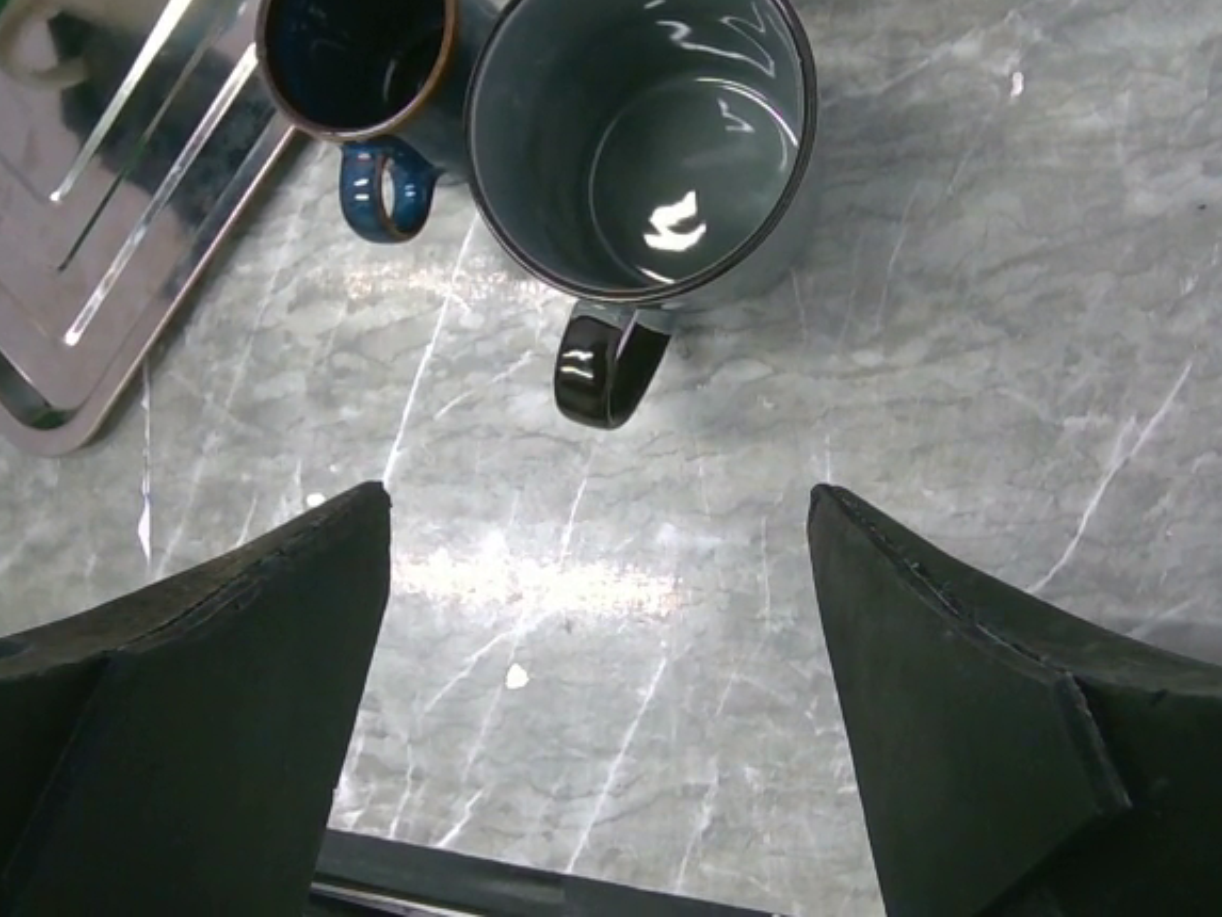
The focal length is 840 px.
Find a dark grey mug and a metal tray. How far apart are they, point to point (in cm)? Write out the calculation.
Dark grey mug: pixel (642, 105), depth ≈ 28.3 cm
Metal tray: pixel (84, 201), depth ≈ 36.0 cm
Difference in the image plane ≈ 24.1 cm
Depth difference = 36.0 - 28.3 = 7.7 cm
Total distance = √(difference in the image plane² + depth difference²) = √(24.1² + 7.7²) = 25.3 cm
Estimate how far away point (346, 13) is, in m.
0.26
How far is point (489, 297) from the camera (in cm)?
31.0
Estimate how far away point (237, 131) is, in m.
0.34
